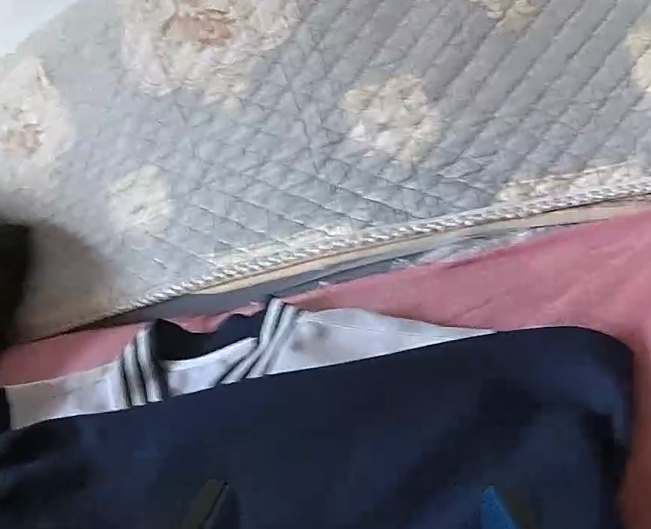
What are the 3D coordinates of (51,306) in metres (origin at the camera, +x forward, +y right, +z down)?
(0.534, -0.357, 0.036)

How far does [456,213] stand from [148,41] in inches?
14.72

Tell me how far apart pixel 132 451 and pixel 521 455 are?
259 mm

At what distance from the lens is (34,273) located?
55.8 cm

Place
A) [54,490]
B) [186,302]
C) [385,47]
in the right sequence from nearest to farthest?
[54,490], [385,47], [186,302]

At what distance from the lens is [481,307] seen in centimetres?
33.2

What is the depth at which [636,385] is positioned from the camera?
0.723 ft

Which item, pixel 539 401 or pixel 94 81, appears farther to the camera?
pixel 94 81

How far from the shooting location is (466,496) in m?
0.191

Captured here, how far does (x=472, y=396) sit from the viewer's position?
24.0cm

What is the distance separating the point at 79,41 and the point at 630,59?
1.918 feet

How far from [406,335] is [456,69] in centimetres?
26.4

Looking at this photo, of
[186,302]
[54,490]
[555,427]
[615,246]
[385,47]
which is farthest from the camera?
[186,302]

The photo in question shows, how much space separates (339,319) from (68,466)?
0.795ft

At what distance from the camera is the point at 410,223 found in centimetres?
42.5

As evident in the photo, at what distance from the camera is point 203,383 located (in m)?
0.356

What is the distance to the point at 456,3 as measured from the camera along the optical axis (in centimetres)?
38.4

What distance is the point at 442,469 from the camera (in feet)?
0.682

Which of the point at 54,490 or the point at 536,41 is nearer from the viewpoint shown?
the point at 54,490

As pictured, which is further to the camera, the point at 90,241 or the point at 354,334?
the point at 90,241

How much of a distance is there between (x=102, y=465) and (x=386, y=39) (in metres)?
0.438

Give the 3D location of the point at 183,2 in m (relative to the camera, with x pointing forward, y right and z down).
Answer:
(0.426, -0.151, -0.287)

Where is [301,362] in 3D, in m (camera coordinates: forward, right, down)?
(0.308, -0.017, 0.065)
